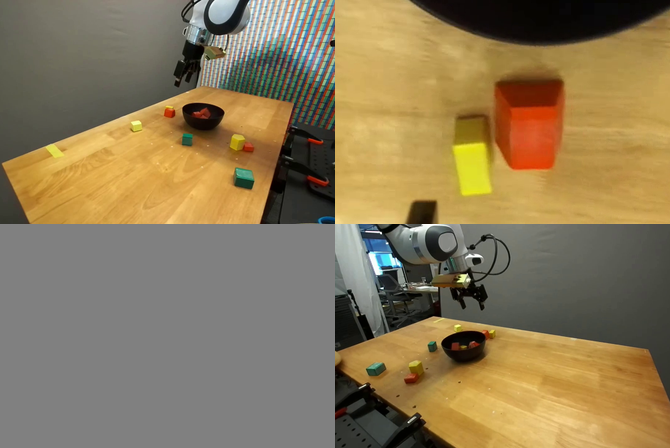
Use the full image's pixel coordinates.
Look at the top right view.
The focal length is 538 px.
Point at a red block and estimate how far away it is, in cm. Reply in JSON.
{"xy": [529, 125], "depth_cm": 28.4}
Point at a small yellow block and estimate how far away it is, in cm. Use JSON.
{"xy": [472, 159], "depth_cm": 30.1}
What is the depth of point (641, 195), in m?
0.36
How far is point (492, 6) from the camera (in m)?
0.23
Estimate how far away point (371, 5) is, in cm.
27.6
